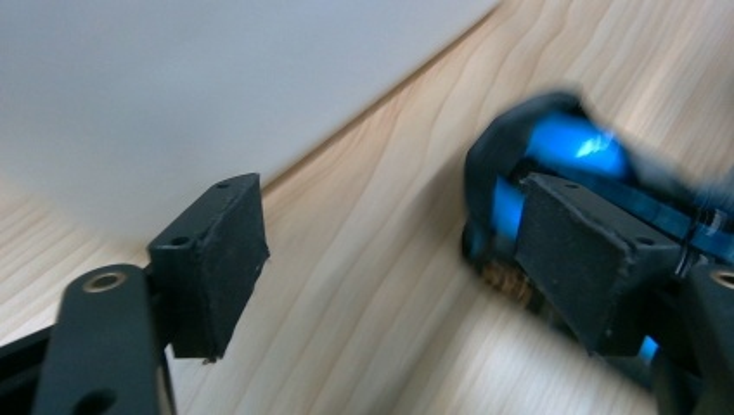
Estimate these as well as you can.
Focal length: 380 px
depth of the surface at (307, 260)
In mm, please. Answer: Approx. 131 millimetres.
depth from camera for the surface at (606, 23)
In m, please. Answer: Approx. 0.212 metres.
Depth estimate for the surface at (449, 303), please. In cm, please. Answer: Approx. 12.5 centimetres.
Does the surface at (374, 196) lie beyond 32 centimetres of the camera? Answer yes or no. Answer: No.
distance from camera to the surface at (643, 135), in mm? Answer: Approx. 167 millimetres.
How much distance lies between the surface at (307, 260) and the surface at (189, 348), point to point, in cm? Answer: Approx. 5.8 centimetres.
